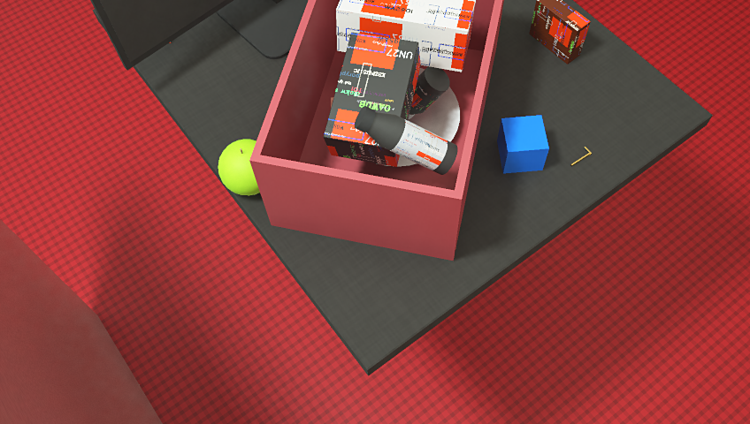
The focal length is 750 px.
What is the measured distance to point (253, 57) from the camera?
3.944ft

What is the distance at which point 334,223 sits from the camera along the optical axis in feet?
3.294

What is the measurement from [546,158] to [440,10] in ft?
0.831

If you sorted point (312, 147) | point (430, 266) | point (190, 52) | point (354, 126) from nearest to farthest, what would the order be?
point (354, 126) → point (430, 266) → point (312, 147) → point (190, 52)

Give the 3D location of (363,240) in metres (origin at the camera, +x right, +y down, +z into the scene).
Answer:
(-0.015, 0.040, 1.029)

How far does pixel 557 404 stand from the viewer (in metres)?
1.825

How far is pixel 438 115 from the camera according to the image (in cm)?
112.3

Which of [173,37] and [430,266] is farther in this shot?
[173,37]

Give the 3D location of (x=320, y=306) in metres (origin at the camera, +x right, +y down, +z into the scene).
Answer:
(-0.072, 0.125, 0.994)

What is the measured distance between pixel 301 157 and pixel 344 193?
0.202 metres

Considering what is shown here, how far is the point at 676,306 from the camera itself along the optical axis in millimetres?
1934

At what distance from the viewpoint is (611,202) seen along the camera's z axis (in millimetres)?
2086

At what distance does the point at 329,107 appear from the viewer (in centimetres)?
114.6

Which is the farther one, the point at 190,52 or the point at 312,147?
the point at 190,52

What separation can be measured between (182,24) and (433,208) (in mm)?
494

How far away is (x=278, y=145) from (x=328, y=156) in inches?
5.44

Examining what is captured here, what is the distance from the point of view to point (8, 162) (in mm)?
2219
